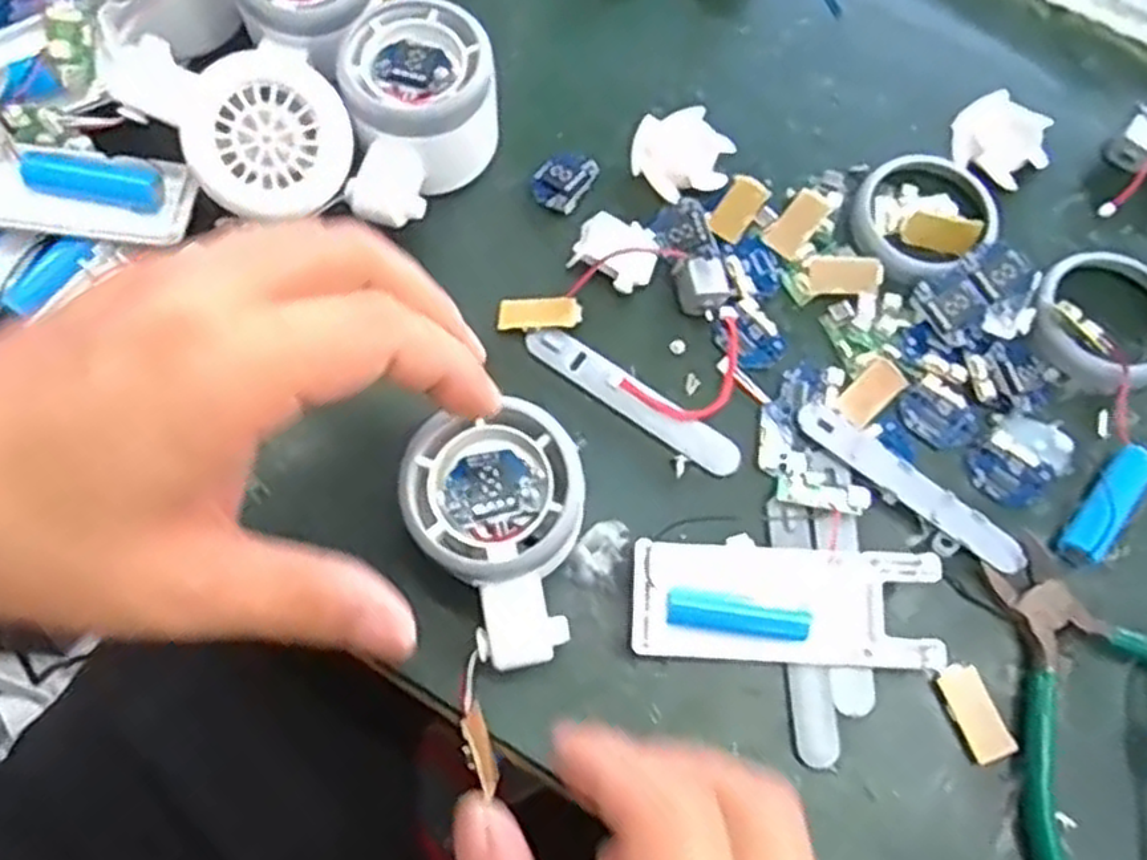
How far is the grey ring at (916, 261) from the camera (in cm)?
37.0
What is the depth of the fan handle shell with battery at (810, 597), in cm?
31.4
